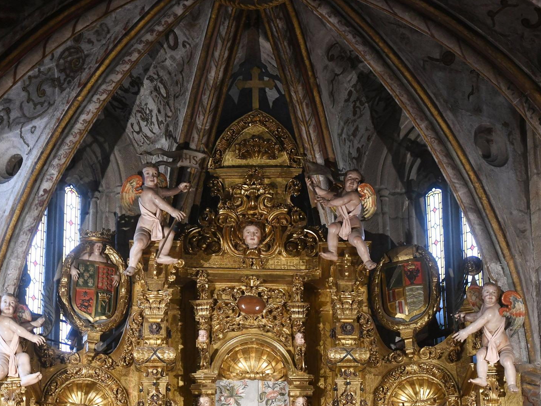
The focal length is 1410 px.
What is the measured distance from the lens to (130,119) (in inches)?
840

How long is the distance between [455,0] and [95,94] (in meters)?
5.13

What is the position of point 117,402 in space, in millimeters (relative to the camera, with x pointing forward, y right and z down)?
(19033, -2065, 2689)

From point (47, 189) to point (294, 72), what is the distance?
3909 mm

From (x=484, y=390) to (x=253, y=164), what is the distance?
15.6 ft

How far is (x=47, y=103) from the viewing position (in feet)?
64.5

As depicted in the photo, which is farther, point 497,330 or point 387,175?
point 387,175

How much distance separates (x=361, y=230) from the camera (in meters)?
19.6

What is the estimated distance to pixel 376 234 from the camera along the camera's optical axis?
2121 centimetres

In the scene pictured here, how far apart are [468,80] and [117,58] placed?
4.87 m

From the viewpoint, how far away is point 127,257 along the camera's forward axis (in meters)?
20.6

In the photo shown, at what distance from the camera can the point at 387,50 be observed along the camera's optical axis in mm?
19413

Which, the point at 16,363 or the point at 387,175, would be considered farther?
the point at 387,175

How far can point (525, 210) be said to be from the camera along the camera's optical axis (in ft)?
63.8

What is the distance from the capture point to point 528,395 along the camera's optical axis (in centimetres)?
1853

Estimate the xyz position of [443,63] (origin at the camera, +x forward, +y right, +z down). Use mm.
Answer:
(19562, 2382, -1928)

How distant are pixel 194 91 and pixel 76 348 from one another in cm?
405

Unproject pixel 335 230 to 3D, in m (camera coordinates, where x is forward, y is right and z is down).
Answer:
(19.48, 0.90, 0.37)

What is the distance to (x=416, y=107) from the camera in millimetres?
19675

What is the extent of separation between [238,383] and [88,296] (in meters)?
2.38
